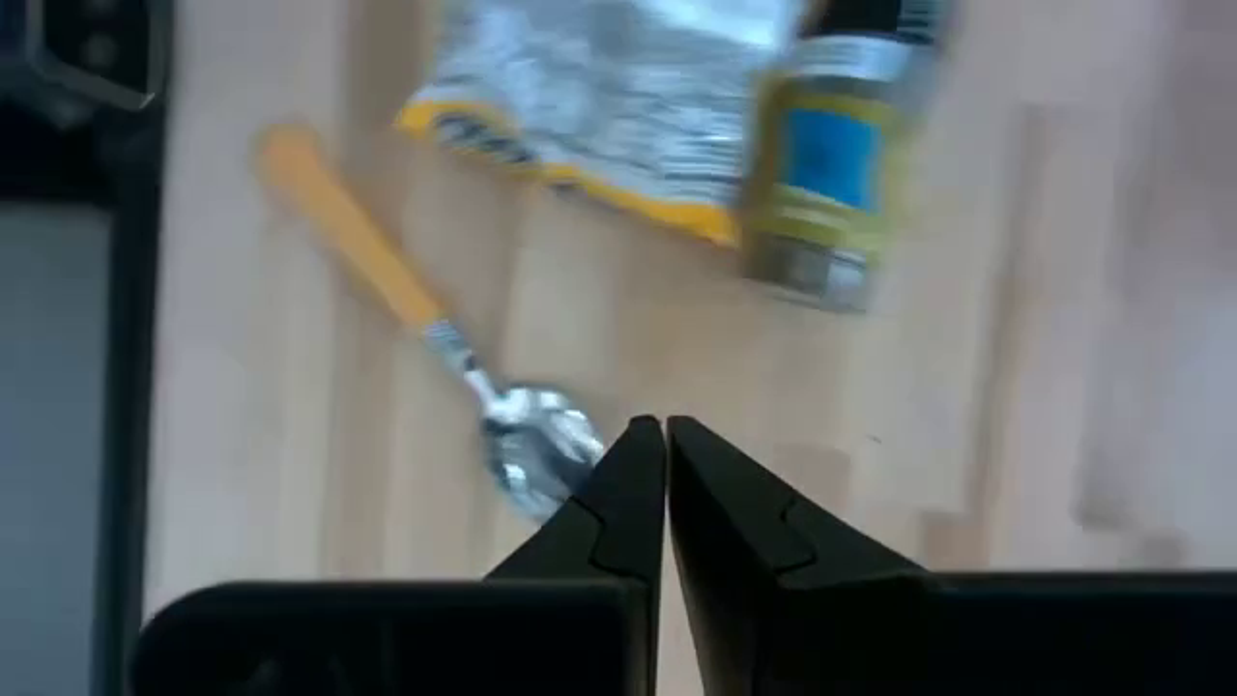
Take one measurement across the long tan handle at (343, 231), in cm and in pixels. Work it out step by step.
True span ≈ 9.3 cm
Edge pixels: (268, 128), (413, 326)
Span in the image = √((413 − 268)² + (326 − 128)²) = 245 px
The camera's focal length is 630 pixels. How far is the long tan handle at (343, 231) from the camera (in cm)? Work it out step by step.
Depth = focal length × true span / span in the image = 630 × 9.3 / 245 = 23.9 cm
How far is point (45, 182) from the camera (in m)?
0.241
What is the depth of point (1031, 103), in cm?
22.7
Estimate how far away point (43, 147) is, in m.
0.241
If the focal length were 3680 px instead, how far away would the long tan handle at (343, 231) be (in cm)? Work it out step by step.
Depth = focal length × true span / span in the image = 3680 × 9.3 / 245 = 139.7 cm
